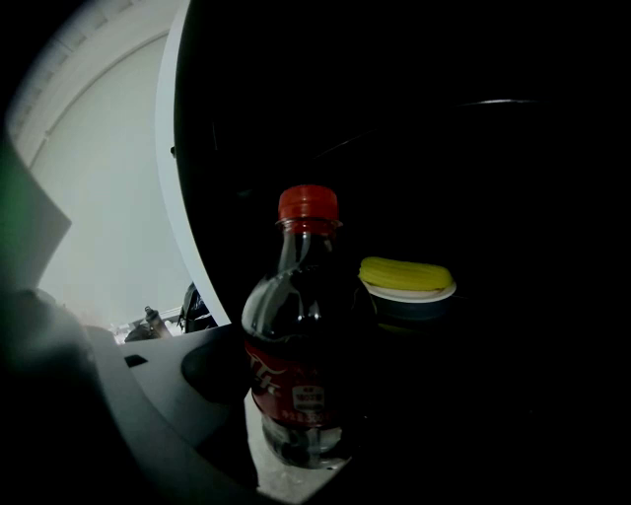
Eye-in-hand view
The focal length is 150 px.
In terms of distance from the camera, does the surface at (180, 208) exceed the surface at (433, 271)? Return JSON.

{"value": false}

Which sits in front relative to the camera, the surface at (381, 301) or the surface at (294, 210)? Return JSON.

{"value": "surface at (294, 210)"}

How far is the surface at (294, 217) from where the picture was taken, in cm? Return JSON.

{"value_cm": 8.6}

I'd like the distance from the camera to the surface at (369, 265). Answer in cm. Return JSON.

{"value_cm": 25.6}

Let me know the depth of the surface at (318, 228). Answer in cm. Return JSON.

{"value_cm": 8.6}

